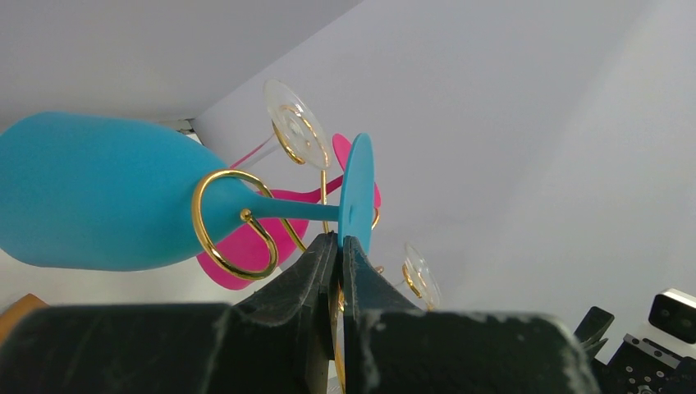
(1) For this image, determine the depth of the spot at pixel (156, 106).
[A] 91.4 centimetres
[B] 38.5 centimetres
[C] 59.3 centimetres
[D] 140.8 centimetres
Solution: [C]
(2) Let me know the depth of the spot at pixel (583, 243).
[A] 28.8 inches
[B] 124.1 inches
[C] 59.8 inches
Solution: [A]
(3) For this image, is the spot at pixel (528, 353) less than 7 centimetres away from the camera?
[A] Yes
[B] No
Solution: [A]
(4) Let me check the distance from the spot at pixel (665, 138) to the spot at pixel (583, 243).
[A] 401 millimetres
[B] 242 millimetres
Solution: [B]
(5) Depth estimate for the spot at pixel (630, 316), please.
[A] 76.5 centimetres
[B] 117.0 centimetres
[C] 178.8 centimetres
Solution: [A]
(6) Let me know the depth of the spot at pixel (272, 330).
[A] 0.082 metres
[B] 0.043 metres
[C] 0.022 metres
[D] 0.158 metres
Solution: [B]
